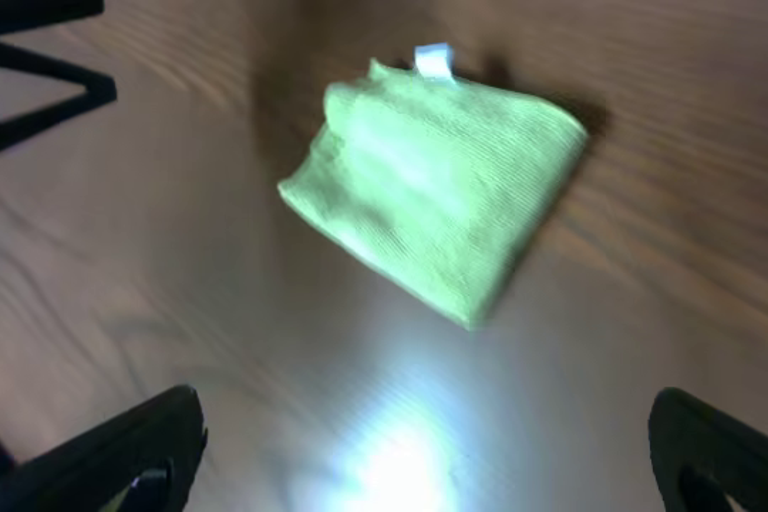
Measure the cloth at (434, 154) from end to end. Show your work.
Real size ~ 12.2 cm
Edges: (370, 266), (475, 84)
Apparent size = sqrt((475 - 370)**2 + (266 - 84)**2) = 210 px
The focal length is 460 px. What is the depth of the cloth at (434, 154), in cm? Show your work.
Distance from the camera = focal length * real size / apparent size = 460 * 12.2 / 210 = 26.7 cm
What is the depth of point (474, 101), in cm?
26.0
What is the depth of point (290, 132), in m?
0.360
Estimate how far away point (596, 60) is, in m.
0.281
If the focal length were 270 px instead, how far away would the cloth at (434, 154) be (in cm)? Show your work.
Distance from the camera = focal length * real size / apparent size = 270 * 12.2 / 210 = 15.7 cm
